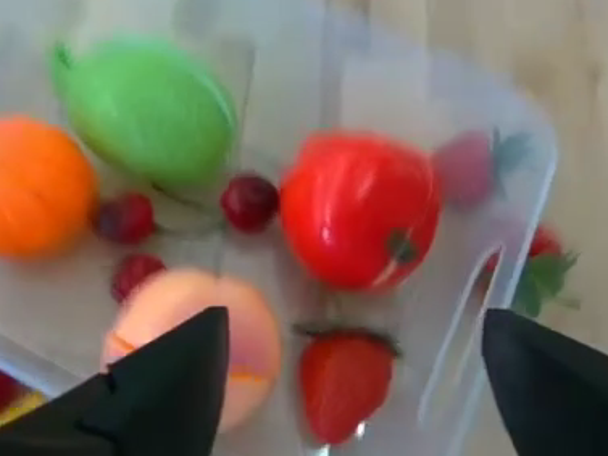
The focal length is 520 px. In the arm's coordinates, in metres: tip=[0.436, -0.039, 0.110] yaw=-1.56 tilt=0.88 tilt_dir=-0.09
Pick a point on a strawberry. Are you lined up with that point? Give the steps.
Strawberry: at (339, 382)
Going straight down, the gripper lands at: (317, 404)
Offset right in the picture ≈ 0.007 m
Offset up in the picture ≈ 0.006 m
Picture right, in the arm's axes = (cos(yaw), sin(yaw)) = (cos(-1.56), sin(-1.56)) = (0.011, -1.000)
Picture up, in the arm's axes = (-sin(yaw), cos(yaw)) = (1.000, 0.011)
Move = offset right · picture right + offset up · picture up = 0.007 · (0.011, -1.000) + 0.006 · (1.000, 0.011) = (0.006, -0.007) m
Target = tip + move = (0.436, -0.039) + (0.006, -0.007) = (0.442, -0.046) m
Distance to move = √(0.006² + (-0.007)²) = 0.009 m
Lined up (within 0.02 m)? 0.009 < 0.02, so yes
